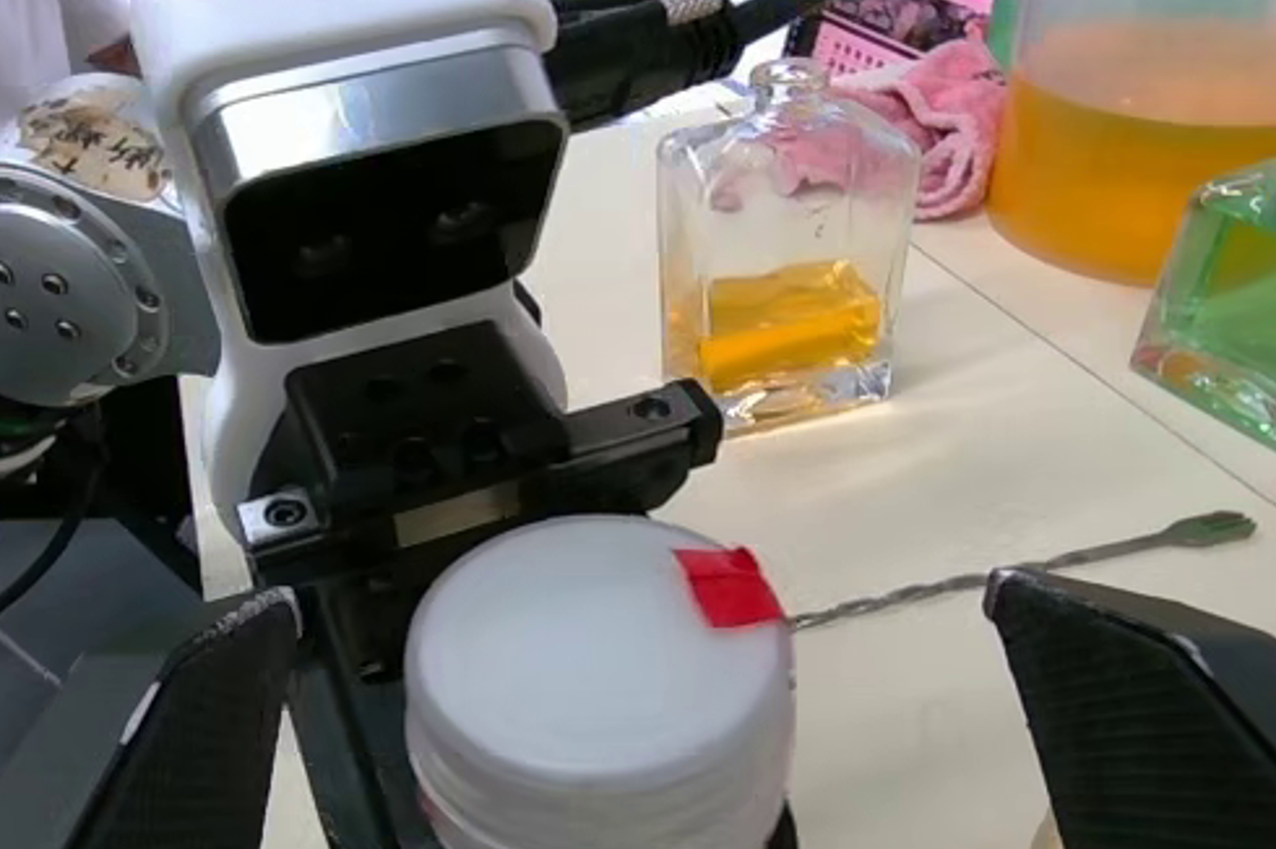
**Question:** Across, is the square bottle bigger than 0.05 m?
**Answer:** yep

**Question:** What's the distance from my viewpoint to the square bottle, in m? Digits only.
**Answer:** 0.403

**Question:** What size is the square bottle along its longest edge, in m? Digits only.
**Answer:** 0.144

